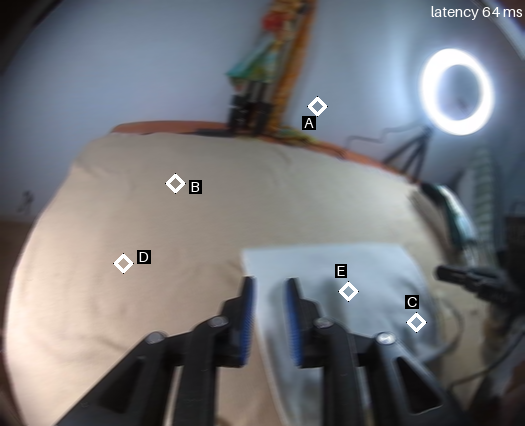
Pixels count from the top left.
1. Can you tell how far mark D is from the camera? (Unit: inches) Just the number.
6.1
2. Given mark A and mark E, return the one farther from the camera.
mark A
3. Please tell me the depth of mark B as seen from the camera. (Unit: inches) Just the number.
9.6
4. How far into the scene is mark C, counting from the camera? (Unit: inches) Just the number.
6.5
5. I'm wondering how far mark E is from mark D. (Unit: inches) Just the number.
8.6
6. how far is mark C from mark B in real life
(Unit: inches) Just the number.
13.5
